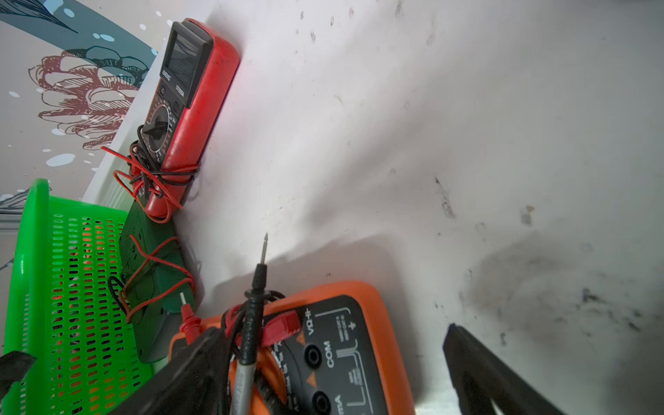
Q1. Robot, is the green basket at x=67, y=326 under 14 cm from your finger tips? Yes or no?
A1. No

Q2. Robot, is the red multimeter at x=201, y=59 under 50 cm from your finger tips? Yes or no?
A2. Yes

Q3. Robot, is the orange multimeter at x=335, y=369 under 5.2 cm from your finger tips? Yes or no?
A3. Yes

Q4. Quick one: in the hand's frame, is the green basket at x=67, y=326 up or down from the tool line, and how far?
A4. 11.8 cm down

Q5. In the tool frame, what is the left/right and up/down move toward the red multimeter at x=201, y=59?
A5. 12.0 cm left and 10.4 cm up

